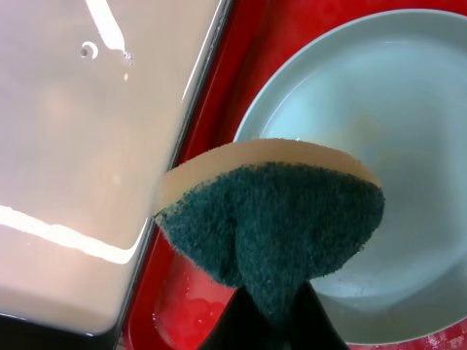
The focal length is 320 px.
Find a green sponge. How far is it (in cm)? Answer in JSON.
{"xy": [270, 225], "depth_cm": 7.6}
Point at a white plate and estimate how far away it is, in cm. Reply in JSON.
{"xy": [413, 90], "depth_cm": 17.0}
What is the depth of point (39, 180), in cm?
16.5
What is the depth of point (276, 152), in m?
0.079
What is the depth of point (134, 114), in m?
0.161
